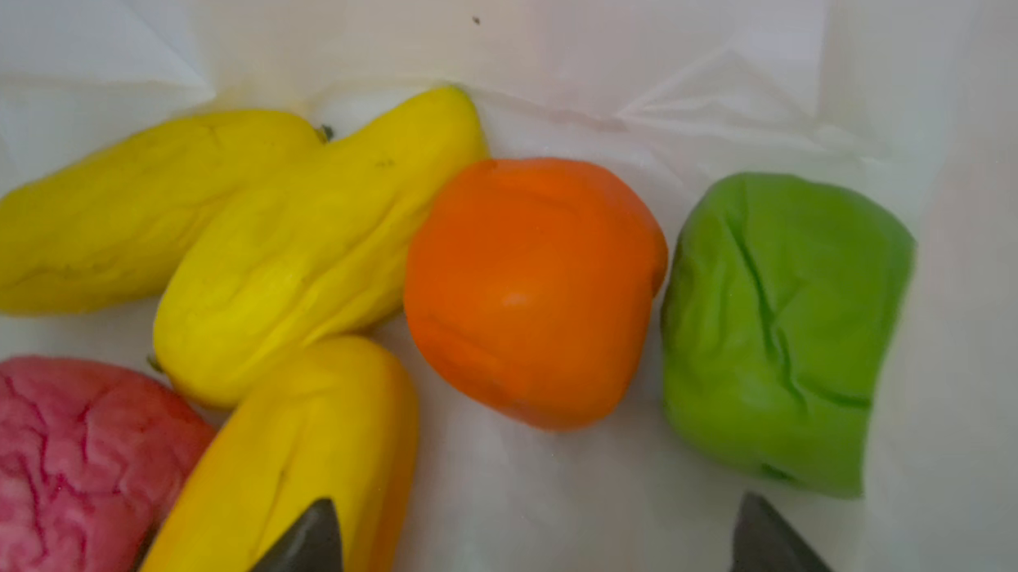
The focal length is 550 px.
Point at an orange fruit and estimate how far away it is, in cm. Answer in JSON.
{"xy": [538, 249], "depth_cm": 13.8}
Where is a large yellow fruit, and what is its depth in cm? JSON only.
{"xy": [86, 239], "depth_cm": 17.4}
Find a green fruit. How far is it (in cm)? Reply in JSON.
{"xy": [794, 256], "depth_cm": 13.4}
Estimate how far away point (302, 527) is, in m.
0.08
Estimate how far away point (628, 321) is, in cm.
14.2
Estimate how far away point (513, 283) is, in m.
0.13
